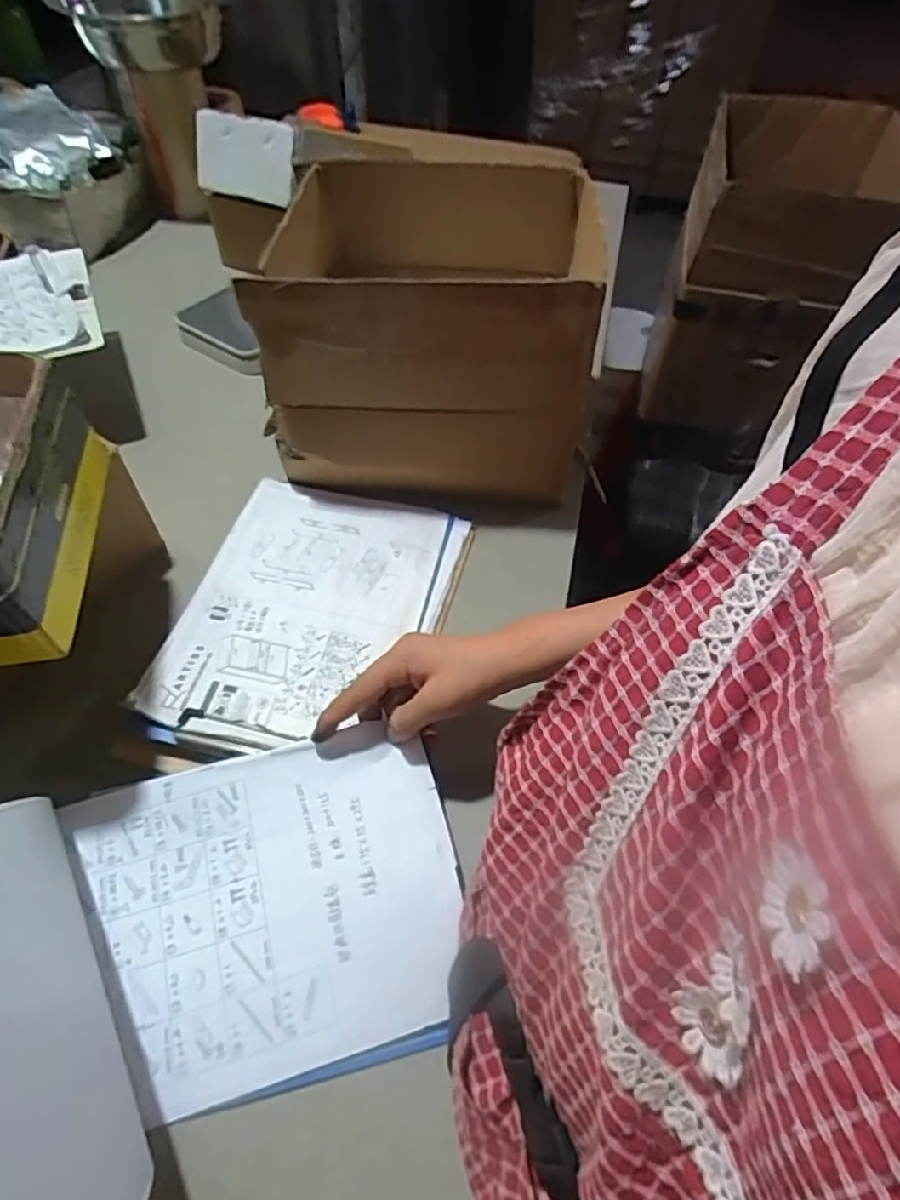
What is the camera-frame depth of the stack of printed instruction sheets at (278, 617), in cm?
58.5
